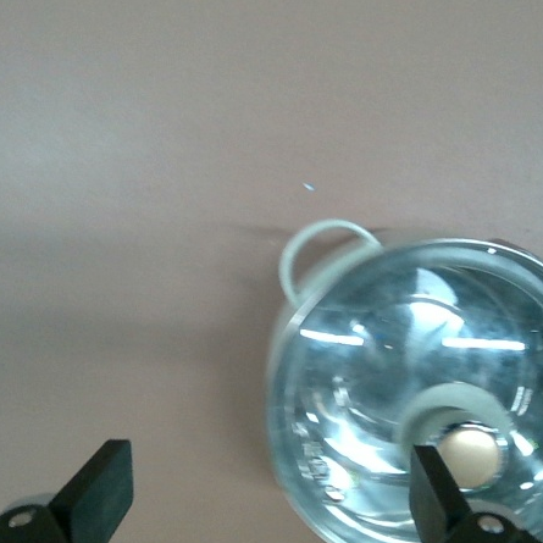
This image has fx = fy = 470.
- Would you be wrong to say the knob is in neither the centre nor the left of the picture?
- no
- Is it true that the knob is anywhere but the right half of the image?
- no
